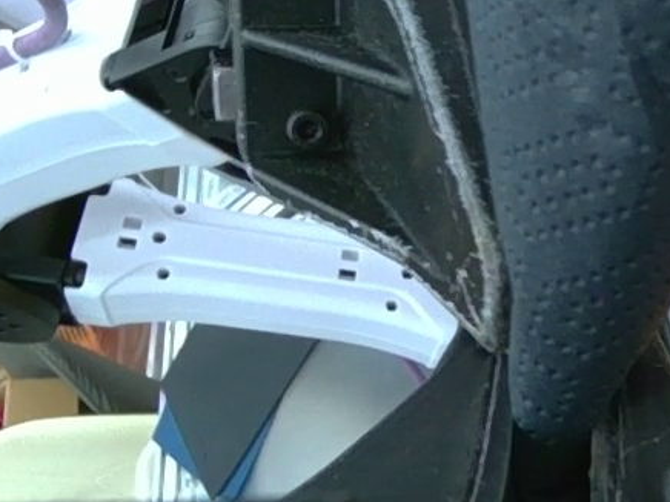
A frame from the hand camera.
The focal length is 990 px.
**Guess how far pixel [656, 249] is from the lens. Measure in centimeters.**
About 8.3 centimeters

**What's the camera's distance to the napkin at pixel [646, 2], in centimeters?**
About 7.0 centimeters

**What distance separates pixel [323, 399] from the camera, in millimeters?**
About 847 millimeters

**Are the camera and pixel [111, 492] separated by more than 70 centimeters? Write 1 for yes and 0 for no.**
1

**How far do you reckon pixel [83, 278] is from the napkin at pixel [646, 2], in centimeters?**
About 46.0 centimeters

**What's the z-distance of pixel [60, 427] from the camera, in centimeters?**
About 149.3 centimeters

